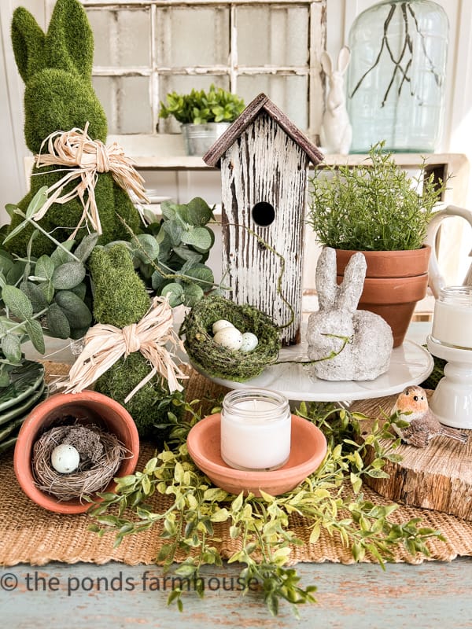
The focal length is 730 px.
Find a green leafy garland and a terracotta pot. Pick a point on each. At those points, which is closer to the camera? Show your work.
Green leafy garland: at (264, 512), depth: about 66.2 cm
Terracotta pot: at (87, 415), depth: about 75.1 cm
Compare the depths: 66.2 < 75.1
Answer: green leafy garland
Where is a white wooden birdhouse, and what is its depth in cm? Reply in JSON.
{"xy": [264, 211], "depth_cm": 96.9}
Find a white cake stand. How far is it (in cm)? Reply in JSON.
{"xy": [325, 390], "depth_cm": 79.7}
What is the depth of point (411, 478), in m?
0.704
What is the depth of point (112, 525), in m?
0.662
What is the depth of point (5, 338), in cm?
73.8
